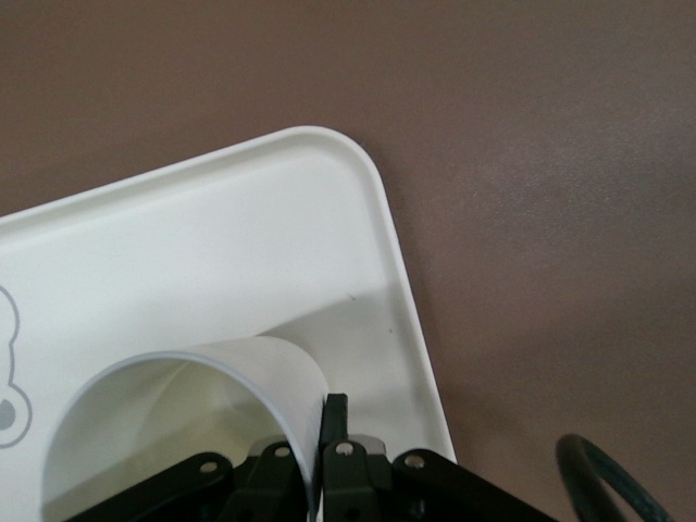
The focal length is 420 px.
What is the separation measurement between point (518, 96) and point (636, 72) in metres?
0.050

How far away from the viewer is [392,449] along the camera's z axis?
184 millimetres

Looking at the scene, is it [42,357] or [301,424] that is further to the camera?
[42,357]

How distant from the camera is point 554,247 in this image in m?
0.180

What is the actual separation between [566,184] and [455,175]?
4.7 cm

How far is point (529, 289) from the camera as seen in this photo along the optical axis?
0.181 m

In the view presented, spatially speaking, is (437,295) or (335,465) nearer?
(335,465)

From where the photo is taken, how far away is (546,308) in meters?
0.180

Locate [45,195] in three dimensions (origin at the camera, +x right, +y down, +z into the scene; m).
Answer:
(-0.148, -0.033, 0.202)

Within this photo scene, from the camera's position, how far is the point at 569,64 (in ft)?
0.588

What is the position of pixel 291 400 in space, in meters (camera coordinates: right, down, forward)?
(-0.018, 0.042, 0.129)

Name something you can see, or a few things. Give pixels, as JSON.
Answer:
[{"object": "black cable", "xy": [593, 479]}]

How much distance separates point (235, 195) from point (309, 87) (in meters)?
0.059

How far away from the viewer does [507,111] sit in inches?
7.16

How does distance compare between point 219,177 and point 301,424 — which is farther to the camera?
point 219,177

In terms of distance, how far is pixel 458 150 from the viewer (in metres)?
0.184

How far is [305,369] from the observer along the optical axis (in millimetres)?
173

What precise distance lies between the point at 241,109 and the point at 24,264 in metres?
0.129
